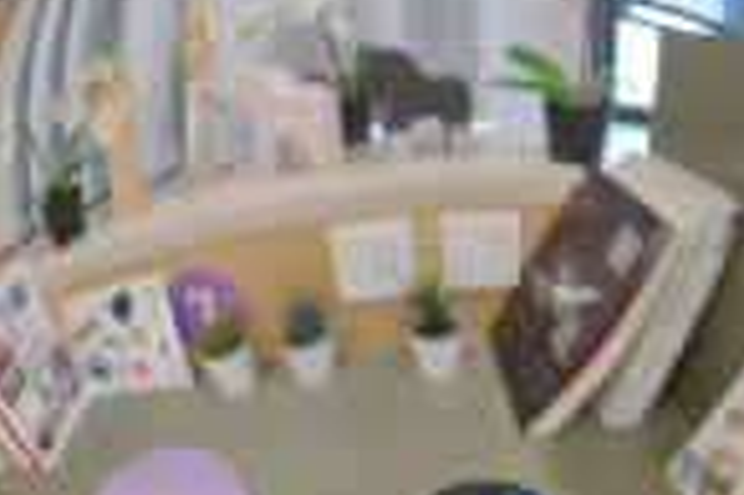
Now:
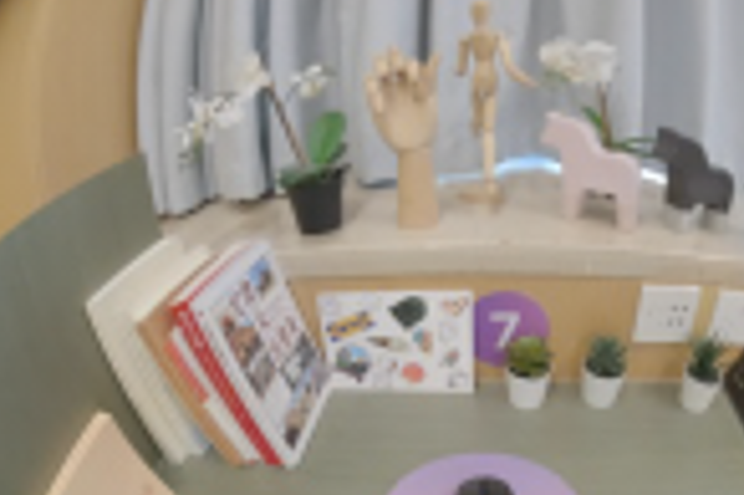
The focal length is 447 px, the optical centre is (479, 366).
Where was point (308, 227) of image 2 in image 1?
[59, 240]
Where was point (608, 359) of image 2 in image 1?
[294, 326]
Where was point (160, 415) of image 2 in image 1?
out of view
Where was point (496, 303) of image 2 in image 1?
[187, 283]
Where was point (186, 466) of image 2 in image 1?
[1, 479]
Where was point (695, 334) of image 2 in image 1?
[420, 280]
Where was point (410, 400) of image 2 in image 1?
[145, 397]
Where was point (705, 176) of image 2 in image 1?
[421, 86]
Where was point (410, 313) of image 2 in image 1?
[123, 308]
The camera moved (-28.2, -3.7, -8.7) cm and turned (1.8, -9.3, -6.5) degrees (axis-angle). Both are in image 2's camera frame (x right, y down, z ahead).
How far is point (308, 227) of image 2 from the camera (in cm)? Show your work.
In image 1: (59, 240)
Lens distortion: too large to triangulate
Depth ≈ 57.5 cm
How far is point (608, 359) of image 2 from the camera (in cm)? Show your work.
In image 1: (294, 326)
Lens distortion: too large to triangulate
Depth ≈ 57.6 cm
